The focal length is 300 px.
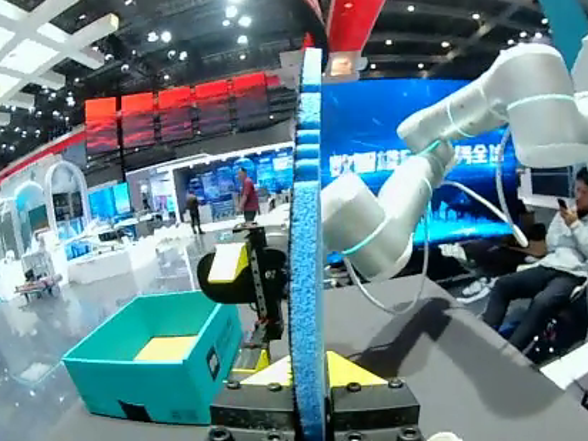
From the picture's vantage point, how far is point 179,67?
20.286 ft

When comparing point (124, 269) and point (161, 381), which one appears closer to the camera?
point (161, 381)

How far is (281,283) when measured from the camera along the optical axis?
327mm

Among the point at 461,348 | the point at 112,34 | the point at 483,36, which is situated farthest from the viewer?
the point at 483,36

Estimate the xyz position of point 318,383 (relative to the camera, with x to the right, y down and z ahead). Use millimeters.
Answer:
(6, 42, 71)

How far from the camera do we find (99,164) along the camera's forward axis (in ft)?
20.608

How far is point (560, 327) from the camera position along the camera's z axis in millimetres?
1202

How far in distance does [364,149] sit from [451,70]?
20.195ft

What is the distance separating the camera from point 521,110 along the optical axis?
0.313 metres

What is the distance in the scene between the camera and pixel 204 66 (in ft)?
20.568

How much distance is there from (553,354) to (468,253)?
2.174m

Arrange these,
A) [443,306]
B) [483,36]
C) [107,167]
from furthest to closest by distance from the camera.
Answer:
1. [107,167]
2. [483,36]
3. [443,306]

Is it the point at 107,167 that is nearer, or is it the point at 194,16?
the point at 194,16

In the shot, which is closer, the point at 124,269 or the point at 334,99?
the point at 334,99

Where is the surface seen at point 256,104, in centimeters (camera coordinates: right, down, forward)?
(-92.2, -268.9, 665.8)

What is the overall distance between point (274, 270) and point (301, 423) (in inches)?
10.10

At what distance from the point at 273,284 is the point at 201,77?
24.074 feet

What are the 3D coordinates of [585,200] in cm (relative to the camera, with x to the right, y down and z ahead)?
(174.8, -17.4, 118.5)

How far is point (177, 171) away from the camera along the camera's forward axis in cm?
669.5

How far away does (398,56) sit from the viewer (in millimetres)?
6596

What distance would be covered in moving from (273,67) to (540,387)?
7.341 meters

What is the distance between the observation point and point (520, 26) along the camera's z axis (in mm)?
4317

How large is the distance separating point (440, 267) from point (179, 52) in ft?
21.296
